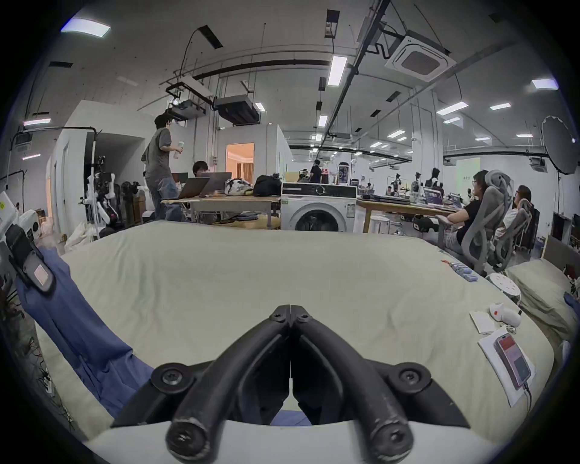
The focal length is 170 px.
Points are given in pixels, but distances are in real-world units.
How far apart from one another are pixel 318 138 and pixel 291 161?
6.011ft

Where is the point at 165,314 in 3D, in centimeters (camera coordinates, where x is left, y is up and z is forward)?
(27.0, -17.9, 28.0)

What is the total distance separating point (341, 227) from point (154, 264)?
1250 millimetres

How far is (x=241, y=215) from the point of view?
2.00 m

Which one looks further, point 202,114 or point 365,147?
point 365,147

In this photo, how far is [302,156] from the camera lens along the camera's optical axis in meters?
7.81

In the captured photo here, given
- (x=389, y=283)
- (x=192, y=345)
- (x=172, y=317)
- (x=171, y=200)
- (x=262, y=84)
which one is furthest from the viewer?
(x=262, y=84)

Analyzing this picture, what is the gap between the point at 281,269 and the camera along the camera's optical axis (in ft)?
1.77

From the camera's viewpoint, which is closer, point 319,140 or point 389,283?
point 389,283

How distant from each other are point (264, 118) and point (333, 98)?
3.44 m

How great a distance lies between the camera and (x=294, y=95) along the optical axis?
20.566 ft

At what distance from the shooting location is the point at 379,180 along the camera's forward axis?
6909 mm

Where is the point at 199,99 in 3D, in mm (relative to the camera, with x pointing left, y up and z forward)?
(3060, 4503, 4157)

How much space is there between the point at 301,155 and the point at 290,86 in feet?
10.96

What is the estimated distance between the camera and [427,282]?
429 mm

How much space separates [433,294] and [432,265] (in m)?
0.25

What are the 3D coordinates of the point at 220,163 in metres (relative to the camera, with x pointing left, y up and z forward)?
(2.618, 2.624, 5.867)

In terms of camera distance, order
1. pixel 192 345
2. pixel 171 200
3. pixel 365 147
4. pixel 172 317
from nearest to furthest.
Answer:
pixel 192 345 < pixel 172 317 < pixel 171 200 < pixel 365 147

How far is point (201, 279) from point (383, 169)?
8356 mm

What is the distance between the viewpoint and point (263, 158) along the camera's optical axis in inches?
230.72

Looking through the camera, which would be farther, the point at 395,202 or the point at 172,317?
the point at 395,202

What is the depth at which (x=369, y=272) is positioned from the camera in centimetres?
51.7

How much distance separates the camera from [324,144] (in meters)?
7.67
